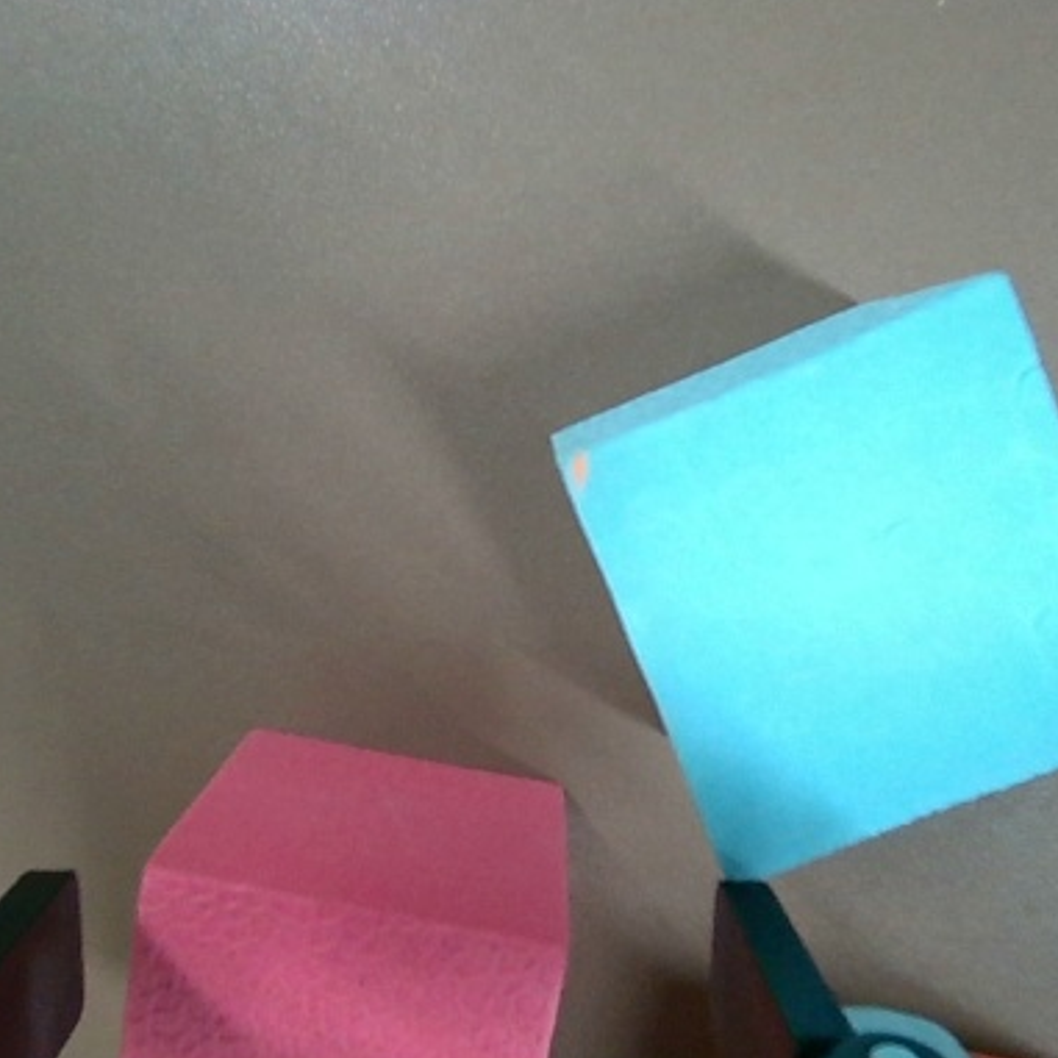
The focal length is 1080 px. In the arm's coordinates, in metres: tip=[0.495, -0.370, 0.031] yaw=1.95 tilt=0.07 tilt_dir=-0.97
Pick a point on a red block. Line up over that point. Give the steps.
Red block: at (362, 962)
Going straight down, the gripper lands at: (399, 932)
Error right in the image ≈ -0.001 m
Error up in the image ≈ 0.009 m, ignoring height (the point only appears below the landing spot because of the viewpoint)
Image right, in the arm's axes = (cos(yaw), sin(yaw)) = (cos(1.95), sin(1.95)) = (-0.370, 0.929)
Image up, in the arm's axes = (-sin(yaw), cos(yaw)) = (-0.929, -0.370)
Move = error right · image right + error up · image up = -0.001 · (-0.370, 0.929) + 0.009 · (-0.929, -0.370) = (-0.008, -0.004) m
Goal = tip + move = (0.495, -0.370) + (-0.008, -0.004) = (0.487, -0.374) m
Length of the move = √((-0.008)² + (-0.004)²) = 0.009 m
Already lined up (within 0.02 m)? 0.009 < 0.02, so yes
